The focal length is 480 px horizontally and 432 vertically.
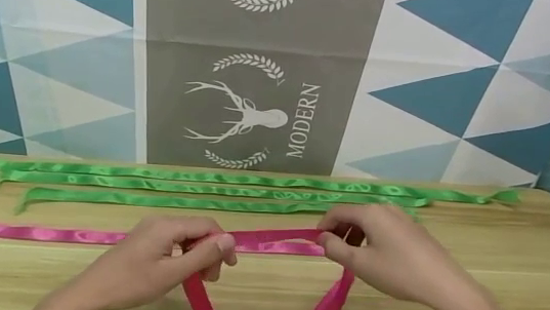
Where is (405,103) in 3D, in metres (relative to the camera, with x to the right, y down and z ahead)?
(0.191, -0.085, 0.702)

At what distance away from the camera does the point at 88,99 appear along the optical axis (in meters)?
0.671

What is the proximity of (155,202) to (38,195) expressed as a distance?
15.8cm

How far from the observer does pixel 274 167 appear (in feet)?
2.589

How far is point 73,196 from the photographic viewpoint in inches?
25.87

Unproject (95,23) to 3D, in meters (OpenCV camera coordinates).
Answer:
(-0.231, -0.187, 0.581)

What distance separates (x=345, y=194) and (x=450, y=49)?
0.288m

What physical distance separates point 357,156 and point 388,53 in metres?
0.204

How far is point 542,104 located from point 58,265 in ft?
2.310

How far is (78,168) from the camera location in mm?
737

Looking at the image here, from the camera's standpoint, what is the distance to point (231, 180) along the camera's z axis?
2.502ft

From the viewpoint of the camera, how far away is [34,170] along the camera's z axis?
27.98 inches

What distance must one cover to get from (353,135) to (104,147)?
15.28 inches

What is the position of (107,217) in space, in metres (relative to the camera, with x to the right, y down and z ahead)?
(-0.287, 0.117, 0.831)

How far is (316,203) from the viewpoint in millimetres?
737

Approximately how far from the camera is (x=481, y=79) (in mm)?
681

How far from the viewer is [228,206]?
709 millimetres

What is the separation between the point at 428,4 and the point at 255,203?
0.390m
